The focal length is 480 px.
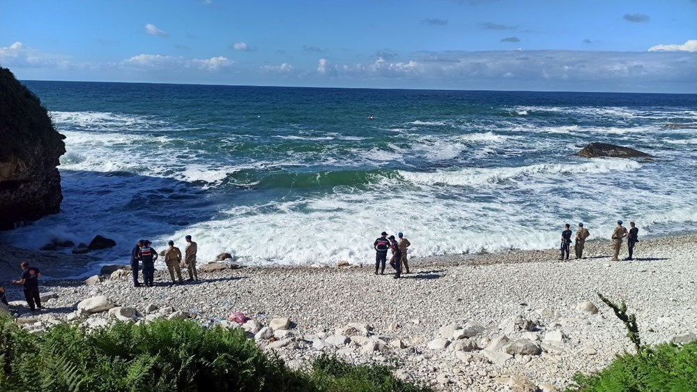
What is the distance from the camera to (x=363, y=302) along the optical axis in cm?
1261

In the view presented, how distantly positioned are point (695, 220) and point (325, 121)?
41.9 m

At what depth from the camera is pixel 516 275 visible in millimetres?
14742

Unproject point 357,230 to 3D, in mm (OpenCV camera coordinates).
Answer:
(377, 1383, 19250)

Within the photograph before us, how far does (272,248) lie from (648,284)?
12.0 metres

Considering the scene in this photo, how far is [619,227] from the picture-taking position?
16.4 meters

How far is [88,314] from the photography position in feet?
36.0

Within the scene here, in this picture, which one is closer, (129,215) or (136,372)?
(136,372)

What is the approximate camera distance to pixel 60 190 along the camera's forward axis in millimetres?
21422

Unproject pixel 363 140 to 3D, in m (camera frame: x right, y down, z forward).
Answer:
(1.33, -4.91, 42.53)

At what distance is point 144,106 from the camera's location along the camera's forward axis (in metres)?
70.2

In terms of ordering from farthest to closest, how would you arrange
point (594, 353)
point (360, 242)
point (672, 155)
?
point (672, 155)
point (360, 242)
point (594, 353)

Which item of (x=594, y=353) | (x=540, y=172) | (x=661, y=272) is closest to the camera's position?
(x=594, y=353)

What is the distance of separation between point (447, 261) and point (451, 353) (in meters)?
8.00

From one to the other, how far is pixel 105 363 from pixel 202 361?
3.38 feet

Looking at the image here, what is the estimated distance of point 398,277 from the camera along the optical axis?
14688mm

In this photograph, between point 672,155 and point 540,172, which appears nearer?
point 540,172

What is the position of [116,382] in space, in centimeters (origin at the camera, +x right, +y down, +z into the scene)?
(-236, 189, 487)

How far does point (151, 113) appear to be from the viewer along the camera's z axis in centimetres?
6131

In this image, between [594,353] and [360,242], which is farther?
[360,242]

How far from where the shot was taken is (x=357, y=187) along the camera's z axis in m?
26.7

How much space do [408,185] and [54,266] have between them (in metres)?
17.5

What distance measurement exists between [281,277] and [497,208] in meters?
12.3
